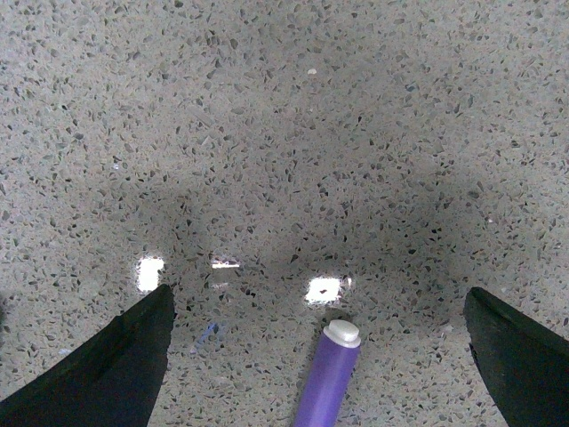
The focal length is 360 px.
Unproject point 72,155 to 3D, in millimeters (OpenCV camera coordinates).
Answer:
(-77, -23, 127)

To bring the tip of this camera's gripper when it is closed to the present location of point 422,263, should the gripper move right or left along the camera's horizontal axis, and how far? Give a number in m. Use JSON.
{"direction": "right", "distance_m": 0.045}

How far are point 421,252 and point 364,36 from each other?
3.32 inches

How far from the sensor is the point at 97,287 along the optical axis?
0.132 m

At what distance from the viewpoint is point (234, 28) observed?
5.03 inches

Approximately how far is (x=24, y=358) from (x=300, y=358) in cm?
10.4

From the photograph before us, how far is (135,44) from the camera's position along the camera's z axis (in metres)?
0.126

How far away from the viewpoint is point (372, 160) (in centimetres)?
13.4

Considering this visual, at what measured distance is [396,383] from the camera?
14.2 centimetres

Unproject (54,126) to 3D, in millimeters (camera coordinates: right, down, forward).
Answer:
(-83, -33, 126)

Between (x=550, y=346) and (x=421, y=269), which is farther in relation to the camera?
(x=421, y=269)

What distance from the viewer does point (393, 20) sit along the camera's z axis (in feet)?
0.431

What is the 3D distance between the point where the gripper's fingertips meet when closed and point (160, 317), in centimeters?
4.2

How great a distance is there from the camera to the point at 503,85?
135mm

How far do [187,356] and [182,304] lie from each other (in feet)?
0.067

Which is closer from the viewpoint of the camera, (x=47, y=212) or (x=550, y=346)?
(x=550, y=346)

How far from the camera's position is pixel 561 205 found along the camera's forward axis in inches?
5.51

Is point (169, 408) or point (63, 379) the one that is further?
point (169, 408)

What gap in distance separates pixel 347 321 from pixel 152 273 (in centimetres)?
7.5

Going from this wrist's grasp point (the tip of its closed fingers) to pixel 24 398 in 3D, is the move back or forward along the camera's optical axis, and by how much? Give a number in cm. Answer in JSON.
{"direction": "back", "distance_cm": 4.0}

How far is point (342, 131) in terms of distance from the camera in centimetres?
13.3

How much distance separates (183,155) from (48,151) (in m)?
0.048

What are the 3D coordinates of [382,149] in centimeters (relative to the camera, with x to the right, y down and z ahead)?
(3.7, -2.6, 13.4)

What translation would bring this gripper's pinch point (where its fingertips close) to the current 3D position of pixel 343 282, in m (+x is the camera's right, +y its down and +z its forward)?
(0.014, 0.003, 0.036)
